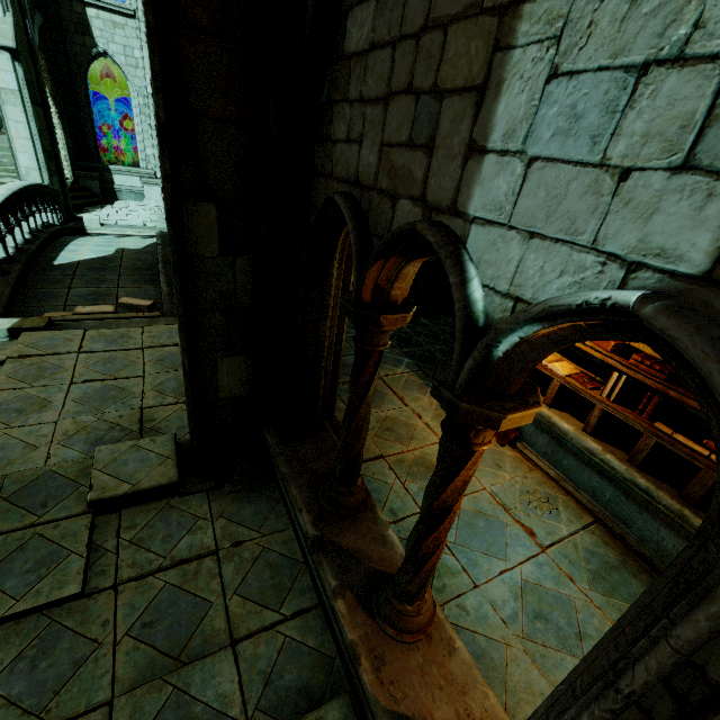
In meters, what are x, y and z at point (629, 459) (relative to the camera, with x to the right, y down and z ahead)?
(3.07, 1.14, 4.11)

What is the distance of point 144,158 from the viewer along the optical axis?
17.6m

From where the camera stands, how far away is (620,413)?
162 inches

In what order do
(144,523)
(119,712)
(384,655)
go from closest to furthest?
(384,655) < (119,712) < (144,523)

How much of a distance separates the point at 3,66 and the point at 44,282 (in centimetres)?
793

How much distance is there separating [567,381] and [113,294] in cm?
930

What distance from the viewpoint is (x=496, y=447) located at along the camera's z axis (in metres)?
5.37

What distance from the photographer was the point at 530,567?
3.73 metres

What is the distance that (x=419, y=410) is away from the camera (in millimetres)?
5855

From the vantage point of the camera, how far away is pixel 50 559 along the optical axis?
10.0 ft

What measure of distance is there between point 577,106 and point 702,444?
13.9 ft

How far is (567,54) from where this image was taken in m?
1.09

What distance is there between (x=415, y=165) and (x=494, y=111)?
0.48m

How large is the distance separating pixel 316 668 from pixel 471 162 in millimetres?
3474

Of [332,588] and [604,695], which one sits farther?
[332,588]

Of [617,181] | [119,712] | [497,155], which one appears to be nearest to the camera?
[617,181]

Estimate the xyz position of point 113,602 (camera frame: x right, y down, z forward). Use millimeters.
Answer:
(-2004, 1968, 2922)

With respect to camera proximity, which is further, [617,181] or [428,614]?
[428,614]

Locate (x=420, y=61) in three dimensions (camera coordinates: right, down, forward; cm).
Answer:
(28, -138, 167)

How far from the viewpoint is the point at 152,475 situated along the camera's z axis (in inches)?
150

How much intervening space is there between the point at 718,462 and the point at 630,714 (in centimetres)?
90

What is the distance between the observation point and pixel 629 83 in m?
0.97

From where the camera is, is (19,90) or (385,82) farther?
(19,90)
